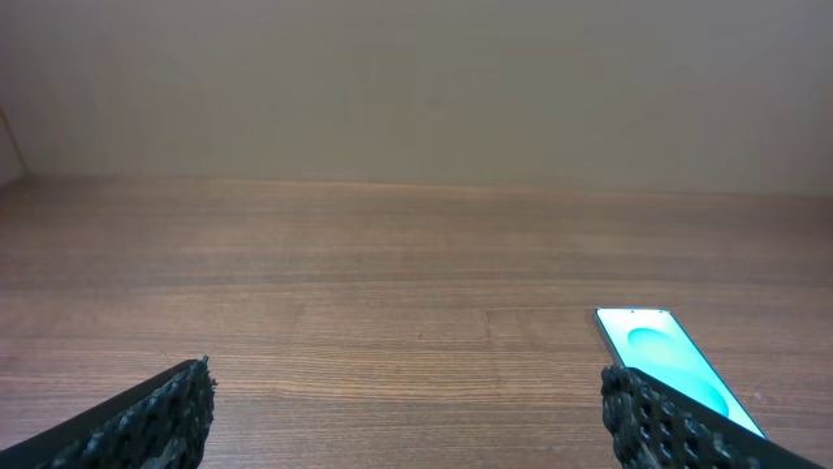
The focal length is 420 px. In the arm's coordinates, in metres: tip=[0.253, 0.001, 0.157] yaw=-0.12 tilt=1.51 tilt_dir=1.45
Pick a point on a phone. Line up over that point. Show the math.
Phone: at (652, 345)
Going straight down, the gripper lands: below the picture
Error right in the picture ≈ 0.200 m
Error up in the picture ≈ 0.187 m
Picture right, in the arm's axes = (cos(yaw), sin(yaw)) = (cos(-0.12), sin(-0.12)) = (0.993, -0.120)
Picture up, in the arm's axes = (-sin(yaw), cos(yaw)) = (0.120, 0.993)
Move = error right · picture right + error up · picture up = 0.200 · (0.993, -0.120) + 0.187 · (0.120, 0.993) = (0.221, 0.162) m
New position = tip + move = (0.253, 0.001) + (0.221, 0.162) = (0.474, 0.163) m
Length of the move = √(0.221² + 0.162²) = 0.274 m
Lined up already (within 0.02 m)? 0.274 ≥ 0.02, so no
